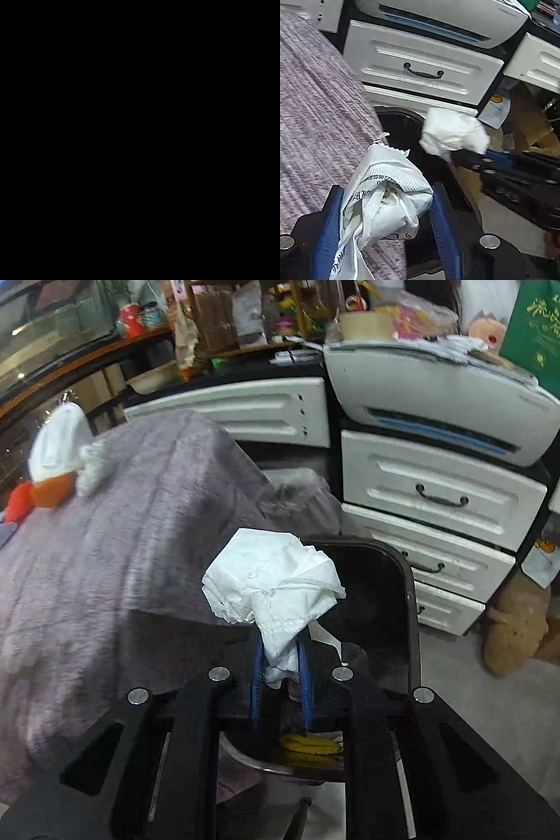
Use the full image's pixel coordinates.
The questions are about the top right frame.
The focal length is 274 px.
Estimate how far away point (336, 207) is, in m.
0.098
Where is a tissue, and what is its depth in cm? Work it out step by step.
Position in the image: (454, 132)
Edge pixels: (422, 125), (487, 148)
Span in pixels = √((487 - 422)² + (148 - 125)²) = 69 px
Physical span ≈ 7.0 cm
Depth = focal length × physical span / span in pixels = 274 × 7.0 / 69 = 27.8 cm
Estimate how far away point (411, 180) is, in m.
0.109
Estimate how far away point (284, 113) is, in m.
0.231
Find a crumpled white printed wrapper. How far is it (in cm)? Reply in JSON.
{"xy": [383, 215], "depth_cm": 10.1}
